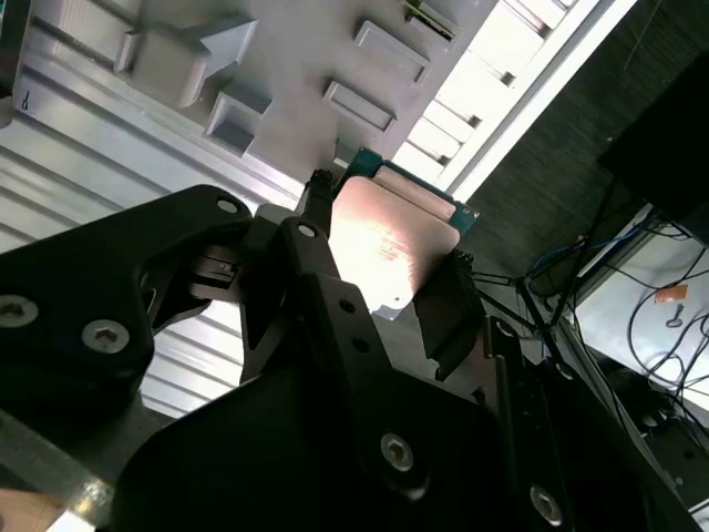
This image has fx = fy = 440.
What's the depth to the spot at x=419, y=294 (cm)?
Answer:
Approximately 15.4 cm
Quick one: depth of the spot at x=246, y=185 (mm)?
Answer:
Approximately 394 mm
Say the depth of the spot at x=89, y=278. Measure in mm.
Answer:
Approximately 70 mm
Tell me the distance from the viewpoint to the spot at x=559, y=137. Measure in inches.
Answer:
Approximately 47.4 in
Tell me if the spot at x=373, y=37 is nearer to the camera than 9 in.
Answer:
No
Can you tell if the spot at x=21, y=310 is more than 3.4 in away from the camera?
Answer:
No
